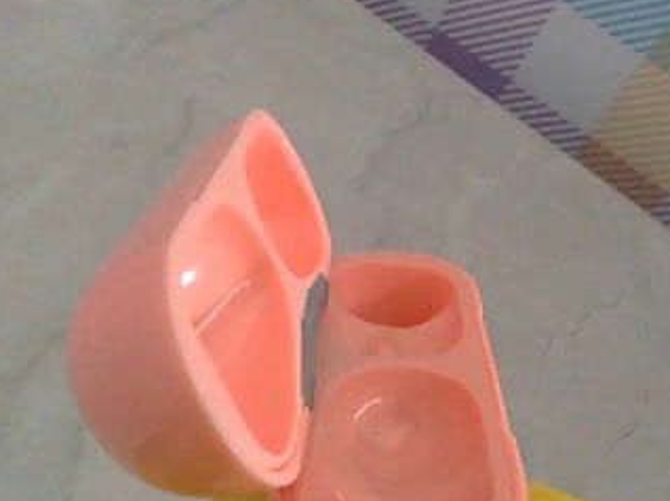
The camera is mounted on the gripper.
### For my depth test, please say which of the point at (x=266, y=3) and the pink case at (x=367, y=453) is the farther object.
the point at (x=266, y=3)

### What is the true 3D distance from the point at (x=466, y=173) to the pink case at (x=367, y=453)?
21.2 in

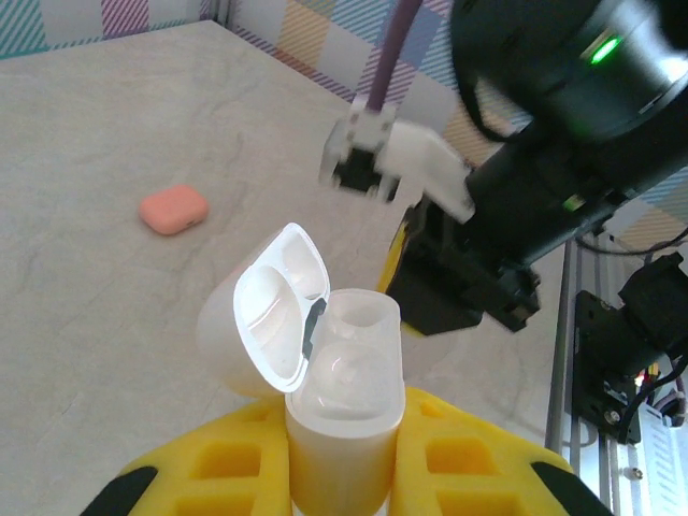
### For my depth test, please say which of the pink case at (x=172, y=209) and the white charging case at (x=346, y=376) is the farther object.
the pink case

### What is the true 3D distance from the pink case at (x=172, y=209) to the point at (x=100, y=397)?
6.9 in

